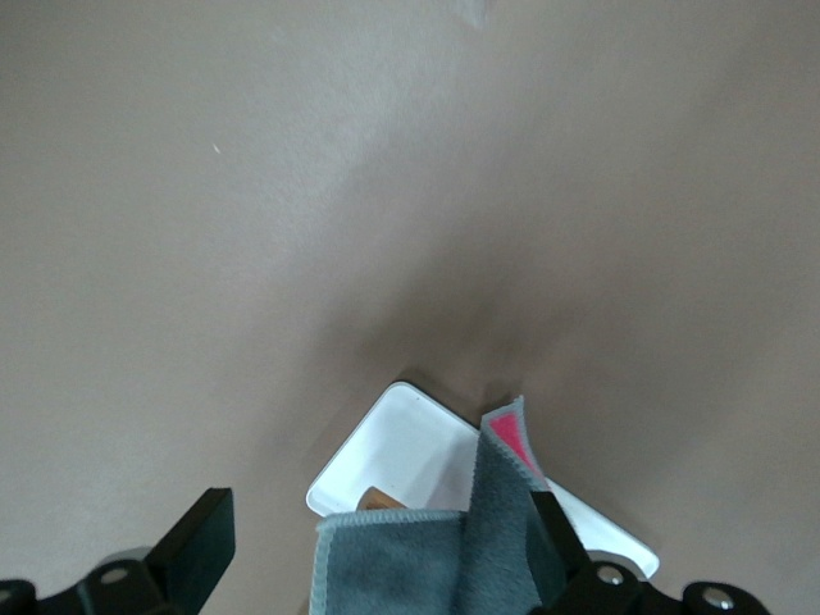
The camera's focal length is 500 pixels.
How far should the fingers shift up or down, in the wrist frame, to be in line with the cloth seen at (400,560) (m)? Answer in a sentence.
In the wrist view, the vertical jog that puts the tool tip in line with the cloth seen at (400,560) is 0.048m down.
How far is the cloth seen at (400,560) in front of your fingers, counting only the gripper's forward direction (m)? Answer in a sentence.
The fingertips would come level with the cloth seen at (400,560) after a forward move of 0.044m.
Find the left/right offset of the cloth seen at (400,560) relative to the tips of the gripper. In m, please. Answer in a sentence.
The left/right displacement of the cloth seen at (400,560) relative to the tool tip is 0.004m right.
